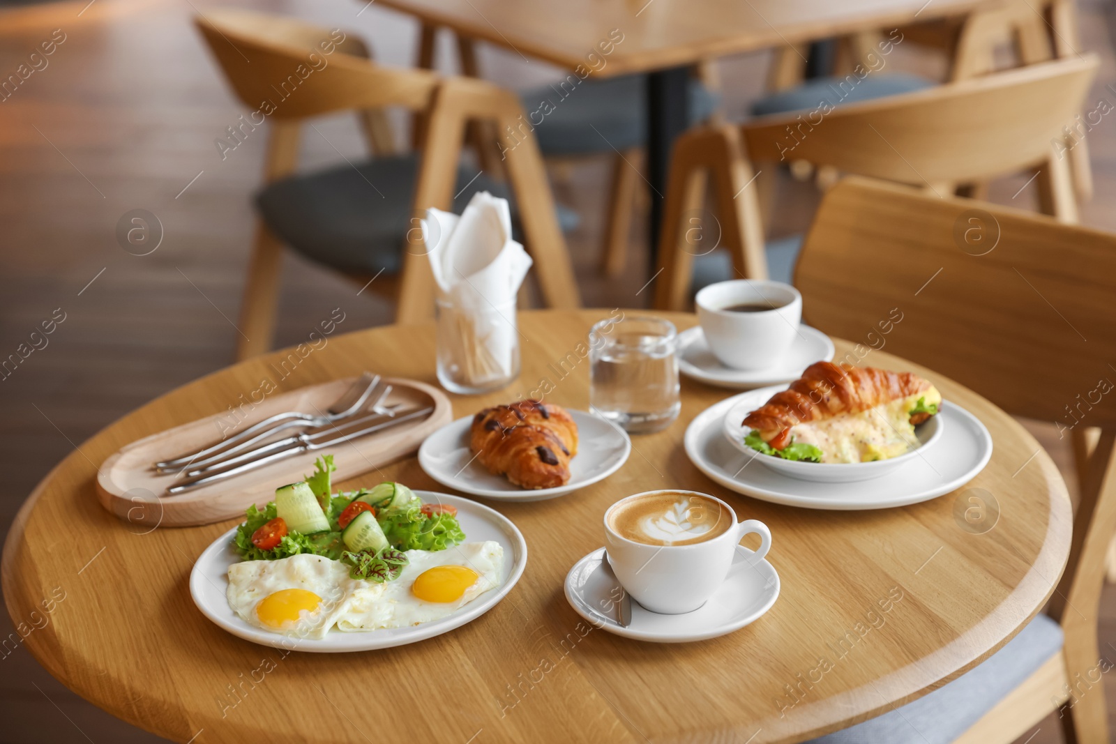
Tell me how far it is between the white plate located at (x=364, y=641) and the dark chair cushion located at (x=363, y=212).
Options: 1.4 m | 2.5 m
1.4 m
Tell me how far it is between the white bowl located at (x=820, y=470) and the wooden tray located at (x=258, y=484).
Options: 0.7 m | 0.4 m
0.4 m
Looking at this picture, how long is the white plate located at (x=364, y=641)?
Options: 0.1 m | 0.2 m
0.2 m
